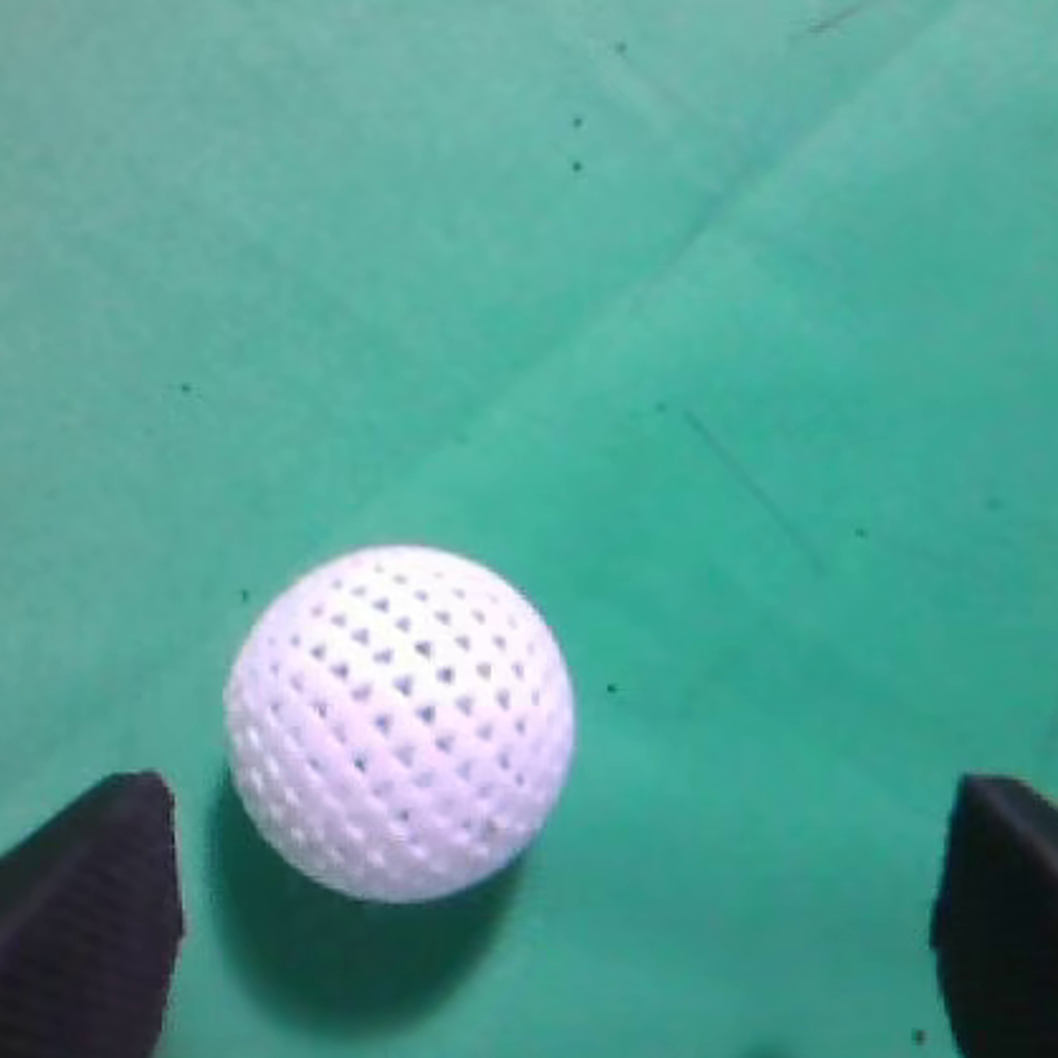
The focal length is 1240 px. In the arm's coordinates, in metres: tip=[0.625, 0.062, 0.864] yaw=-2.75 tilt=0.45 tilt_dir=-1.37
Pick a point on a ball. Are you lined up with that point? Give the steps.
Ball: at (398, 687)
Going straight down, the gripper lands at: (557, 847)
Offset right in the image ≈ -0.017 m
Offset up in the image ≈ 0.018 m
Image right, in the arm's axes = (cos(yaw), sin(yaw)) = (cos(-2.75), sin(-2.75)) = (-0.924, -0.382)
Image up, in the arm's axes = (-sin(yaw), cos(yaw)) = (0.382, -0.924)
Move = offset right × image right + offset up × image up = -0.017 × (-0.924, -0.382) + 0.018 × (0.382, -0.924) = (0.023, -0.010) m
Goal = tip + move = (0.625, 0.062) + (0.023, -0.010) = (0.648, 0.052) m
Length of the move = √(0.023² + (-0.010)²) = 0.025 m
Lined up (within 0.02 m)? 0.025 ≥ 0.02, so no
